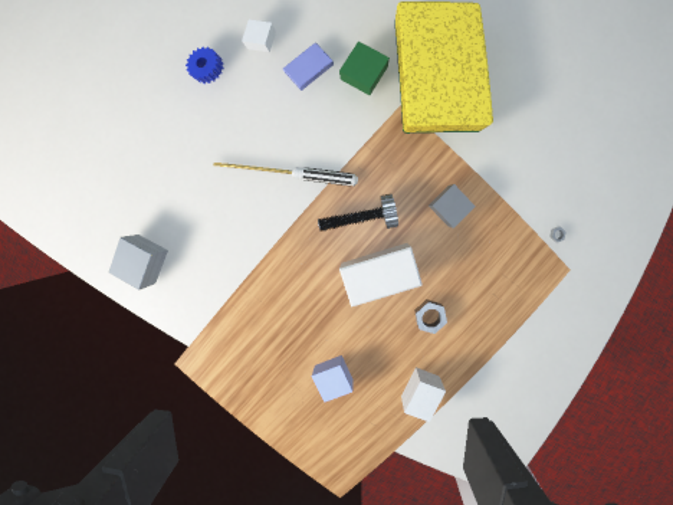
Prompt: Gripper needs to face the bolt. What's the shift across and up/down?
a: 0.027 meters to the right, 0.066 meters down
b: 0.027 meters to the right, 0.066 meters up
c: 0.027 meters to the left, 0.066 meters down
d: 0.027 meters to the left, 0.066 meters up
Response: b

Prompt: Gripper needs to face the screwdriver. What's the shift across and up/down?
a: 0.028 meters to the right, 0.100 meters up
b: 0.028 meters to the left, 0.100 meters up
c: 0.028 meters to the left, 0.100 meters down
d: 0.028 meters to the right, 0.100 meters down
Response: b

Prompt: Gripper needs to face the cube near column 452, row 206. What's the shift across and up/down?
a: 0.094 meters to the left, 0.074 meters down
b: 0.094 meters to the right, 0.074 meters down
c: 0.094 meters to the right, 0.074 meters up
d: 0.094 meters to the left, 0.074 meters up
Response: c

